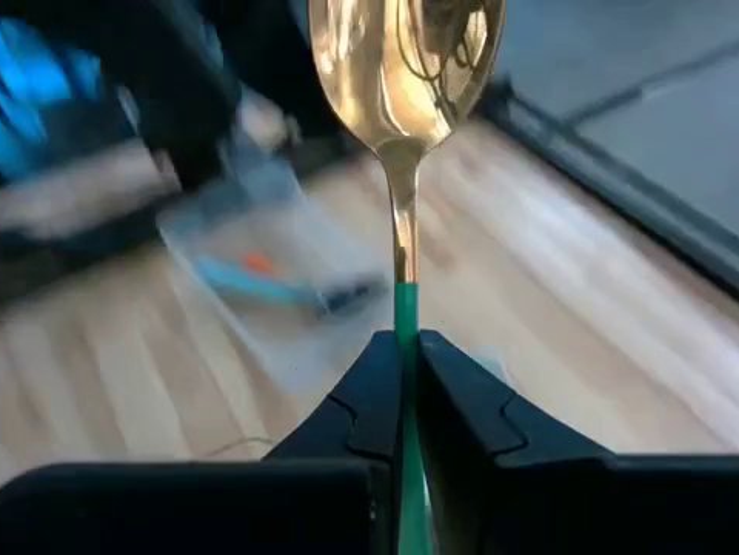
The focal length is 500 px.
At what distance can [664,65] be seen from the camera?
2318mm

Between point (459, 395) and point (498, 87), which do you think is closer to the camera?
point (459, 395)

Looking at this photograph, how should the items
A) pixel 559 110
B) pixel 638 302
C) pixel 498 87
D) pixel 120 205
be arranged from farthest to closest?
pixel 559 110
pixel 498 87
pixel 120 205
pixel 638 302

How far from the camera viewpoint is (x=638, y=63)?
7.666 ft

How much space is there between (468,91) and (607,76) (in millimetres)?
2585

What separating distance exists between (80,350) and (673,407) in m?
0.53

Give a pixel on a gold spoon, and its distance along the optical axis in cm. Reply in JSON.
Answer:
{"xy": [402, 93], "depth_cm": 9.7}

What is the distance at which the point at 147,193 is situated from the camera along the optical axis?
1.897 ft

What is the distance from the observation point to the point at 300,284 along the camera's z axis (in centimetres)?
50.3

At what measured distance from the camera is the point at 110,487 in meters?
0.04

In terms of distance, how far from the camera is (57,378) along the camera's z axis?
0.45 m

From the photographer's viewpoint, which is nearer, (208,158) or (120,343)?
(120,343)

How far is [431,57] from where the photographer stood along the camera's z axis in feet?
0.32

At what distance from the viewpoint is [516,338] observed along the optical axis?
0.46m

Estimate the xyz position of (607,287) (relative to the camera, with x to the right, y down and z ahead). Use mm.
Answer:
(234, 10, 492)

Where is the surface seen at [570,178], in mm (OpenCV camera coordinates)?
(238, -118, 592)

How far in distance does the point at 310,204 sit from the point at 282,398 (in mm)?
243

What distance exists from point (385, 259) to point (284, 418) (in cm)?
19.4
